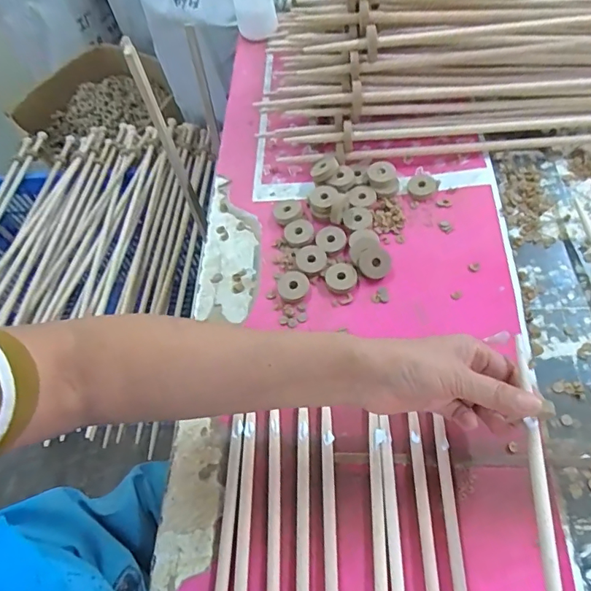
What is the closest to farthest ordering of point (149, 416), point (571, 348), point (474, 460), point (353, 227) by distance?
point (149, 416) < point (474, 460) < point (571, 348) < point (353, 227)

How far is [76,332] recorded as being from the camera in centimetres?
32.5

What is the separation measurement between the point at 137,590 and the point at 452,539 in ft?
0.87

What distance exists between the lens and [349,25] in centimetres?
56.1

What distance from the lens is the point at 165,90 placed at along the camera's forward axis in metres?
1.47

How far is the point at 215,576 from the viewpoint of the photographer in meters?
0.37

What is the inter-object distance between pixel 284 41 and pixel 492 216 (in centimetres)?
41.0

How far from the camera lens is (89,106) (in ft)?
4.47

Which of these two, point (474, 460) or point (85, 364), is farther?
point (474, 460)

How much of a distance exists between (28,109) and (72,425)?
1313 millimetres

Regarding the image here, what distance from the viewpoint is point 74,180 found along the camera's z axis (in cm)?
103.9

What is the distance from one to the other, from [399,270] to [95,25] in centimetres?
154.2

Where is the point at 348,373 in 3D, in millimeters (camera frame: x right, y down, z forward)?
(40, 59, 324)

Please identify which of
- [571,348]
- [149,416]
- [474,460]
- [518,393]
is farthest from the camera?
[571,348]

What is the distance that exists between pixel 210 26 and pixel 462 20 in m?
0.44

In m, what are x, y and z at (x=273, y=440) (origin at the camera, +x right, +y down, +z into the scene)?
(-0.020, 0.137, 0.416)

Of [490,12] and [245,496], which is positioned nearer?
[245,496]

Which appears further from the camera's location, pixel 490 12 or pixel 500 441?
pixel 490 12

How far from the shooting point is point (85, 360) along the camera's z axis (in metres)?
0.32

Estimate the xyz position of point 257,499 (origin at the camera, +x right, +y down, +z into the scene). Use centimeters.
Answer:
(-3.4, 18.5, 39.7)

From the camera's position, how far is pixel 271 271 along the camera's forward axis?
531 mm

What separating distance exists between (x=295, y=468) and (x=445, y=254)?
0.28m

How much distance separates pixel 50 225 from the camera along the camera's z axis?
1.02 m
